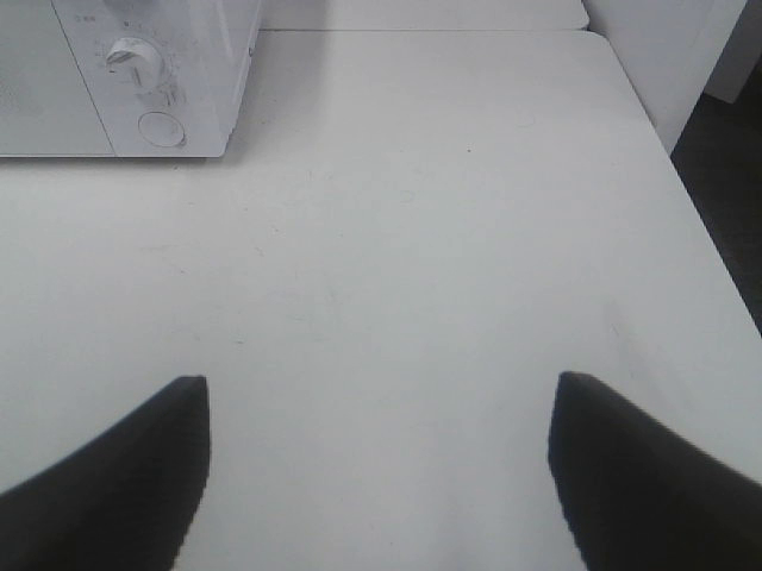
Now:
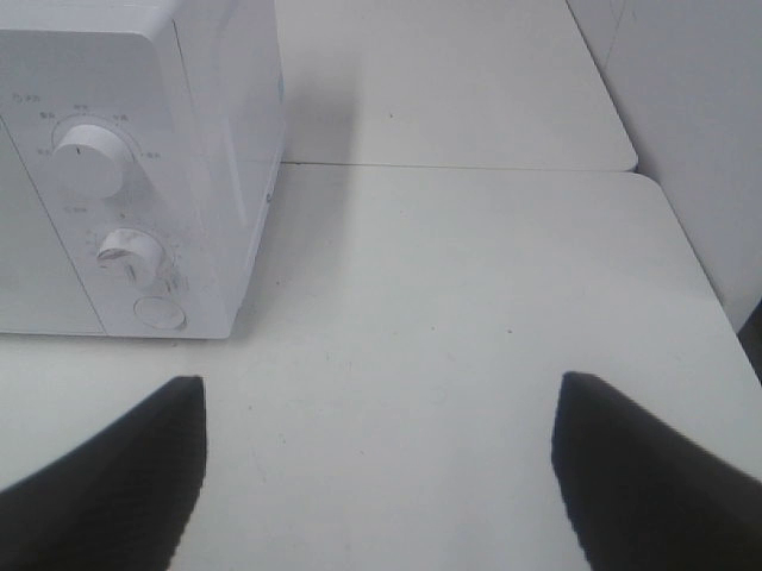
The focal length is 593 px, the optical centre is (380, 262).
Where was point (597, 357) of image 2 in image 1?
[543, 167]
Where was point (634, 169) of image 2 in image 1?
[585, 28]
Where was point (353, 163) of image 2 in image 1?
[328, 29]
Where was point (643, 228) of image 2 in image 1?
[590, 73]
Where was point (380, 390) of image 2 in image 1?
[356, 195]
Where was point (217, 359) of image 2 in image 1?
[214, 178]
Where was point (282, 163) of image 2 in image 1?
[262, 27]
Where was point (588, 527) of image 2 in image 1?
on the gripper
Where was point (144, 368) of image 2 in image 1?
[151, 185]
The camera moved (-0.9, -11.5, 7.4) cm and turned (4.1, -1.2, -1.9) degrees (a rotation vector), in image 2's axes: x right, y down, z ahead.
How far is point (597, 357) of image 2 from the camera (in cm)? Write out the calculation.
Match in image 1: (543, 167)
Lens distortion: small
With the camera's turn undone = (543, 167) rotated by (-4.1, 1.2, 1.9) degrees = (557, 215)
Parallax in y = 215 - 357 = -142 px
Pixels from centre = 215 - 262 = -47 px
Depth = (focal length * move down - pixels from centre * move ahead) / parallax = (593 * (-11.5) - (-47) * 7.4) / (-142) = (-6819.5 - (-347.8)) / (-142) = -6471.7 / (-142) = 45.6 cm
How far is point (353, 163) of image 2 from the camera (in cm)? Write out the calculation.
Match in image 1: (328, 29)
Lens distortion: small
With the camera's turn undone = (328, 29) rotated by (-4.1, 1.2, 1.9) degrees = (348, 76)
Parallax in y = 76 - 163 = -87 px
Pixels from centre = 76 - 262 = -186 px
Depth = (focal length * move down - pixels from centre * move ahead) / parallax = (593 * (-11.5) - (-186) * 7.4) / (-87) = (-6819.5 - (-1376.4)) / (-87) = -5443.1 / (-87) = 62.6 cm
